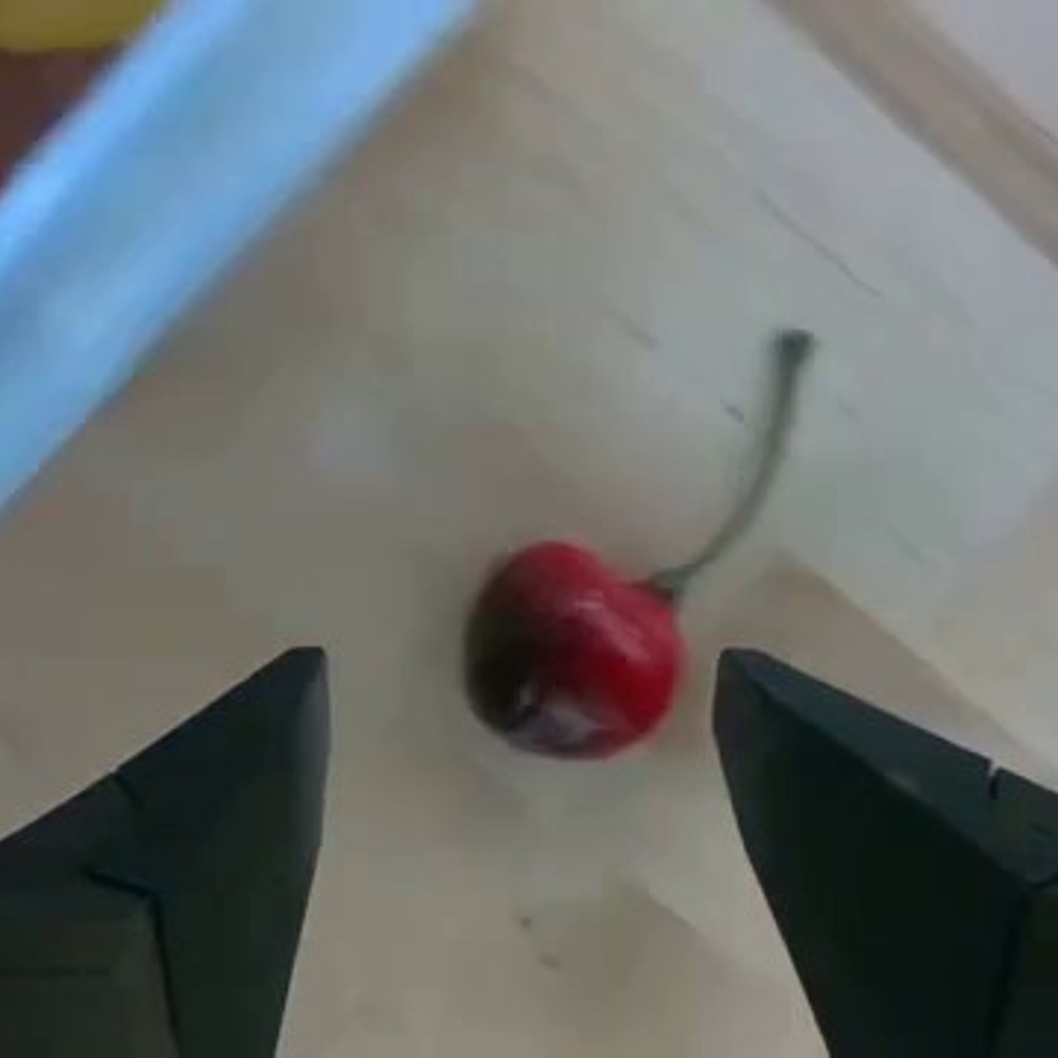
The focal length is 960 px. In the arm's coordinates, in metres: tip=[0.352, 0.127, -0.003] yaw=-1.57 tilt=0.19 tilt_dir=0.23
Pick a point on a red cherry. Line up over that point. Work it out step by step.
Red cherry: at (571, 653)
Spot straight below the gripper: (549, 692)
Error right in the image ≈ 0.002 m
Error up in the image ≈ 0.008 m
Image right, in the arm's axes = (cos(yaw), sin(yaw)) = (cos(-1.57), sin(-1.57)) = (0.001, -1.000)
Image up, in the arm's axes = (-sin(yaw), cos(yaw)) = (1.000, 0.001)
Move = error right × image right + error up × image up = 0.002 × (0.001, -1.000) + 0.008 × (1.000, 0.001) = (0.008, -0.002) m
Goal = tip + move = (0.352, 0.127) + (0.008, -0.002) = (0.360, 0.125) m
Distance to move = √(0.008² + (-0.002)²) = 0.008 m
Lined up to begin with (within 0.02 m)? 0.008 < 0.02, so yes
